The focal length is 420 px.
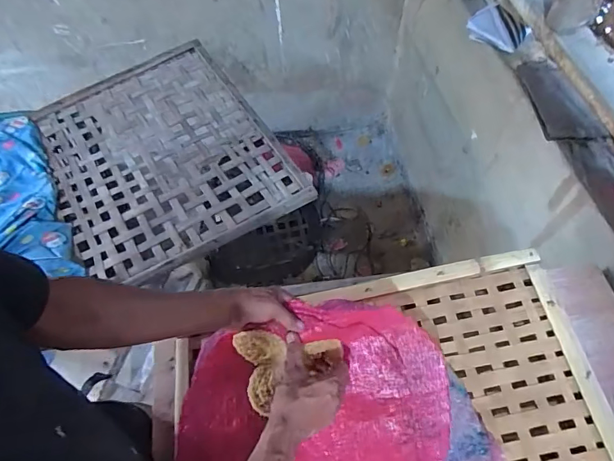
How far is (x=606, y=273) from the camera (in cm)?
74.2

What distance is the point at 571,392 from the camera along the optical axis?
0.612m

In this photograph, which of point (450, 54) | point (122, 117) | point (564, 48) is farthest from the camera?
point (450, 54)

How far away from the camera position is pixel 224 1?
1.282m

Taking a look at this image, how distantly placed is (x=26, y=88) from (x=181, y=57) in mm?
594

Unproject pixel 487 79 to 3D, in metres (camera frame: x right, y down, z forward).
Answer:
(0.434, -0.362, 1.016)

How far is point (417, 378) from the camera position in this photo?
2.000 feet

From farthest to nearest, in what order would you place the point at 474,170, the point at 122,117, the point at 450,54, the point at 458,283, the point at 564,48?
the point at 450,54
the point at 474,170
the point at 122,117
the point at 564,48
the point at 458,283

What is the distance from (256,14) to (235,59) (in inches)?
7.11

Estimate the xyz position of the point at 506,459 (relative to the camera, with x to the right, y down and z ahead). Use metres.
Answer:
(0.270, 0.309, 0.572)

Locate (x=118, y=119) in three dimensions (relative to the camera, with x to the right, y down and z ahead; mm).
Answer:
(-456, -269, 1027)

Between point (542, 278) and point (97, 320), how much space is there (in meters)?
0.655

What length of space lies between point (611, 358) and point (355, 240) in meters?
0.940

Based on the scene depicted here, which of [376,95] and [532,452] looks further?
[376,95]

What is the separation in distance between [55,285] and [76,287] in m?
0.019

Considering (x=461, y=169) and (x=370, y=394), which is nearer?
(x=370, y=394)

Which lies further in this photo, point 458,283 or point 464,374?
point 458,283

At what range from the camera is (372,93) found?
1.659 meters

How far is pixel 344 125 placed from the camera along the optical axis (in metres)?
1.766

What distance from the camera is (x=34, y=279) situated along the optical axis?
0.417 meters

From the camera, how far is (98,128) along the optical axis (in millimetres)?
1012

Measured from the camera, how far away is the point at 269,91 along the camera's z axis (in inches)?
63.30

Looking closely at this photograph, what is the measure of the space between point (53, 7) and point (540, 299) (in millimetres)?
1366
